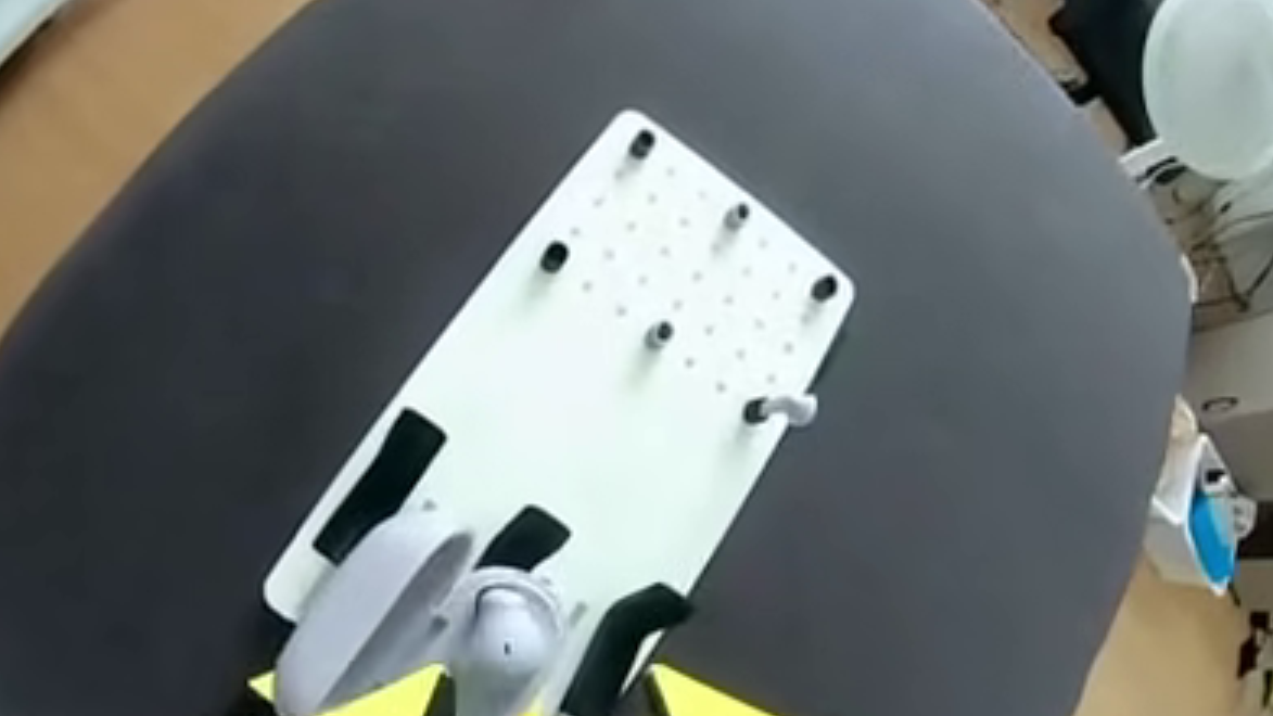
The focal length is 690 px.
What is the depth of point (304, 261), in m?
0.29
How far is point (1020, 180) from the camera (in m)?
0.41
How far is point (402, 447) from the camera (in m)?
0.26
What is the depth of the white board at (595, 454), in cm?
31.5
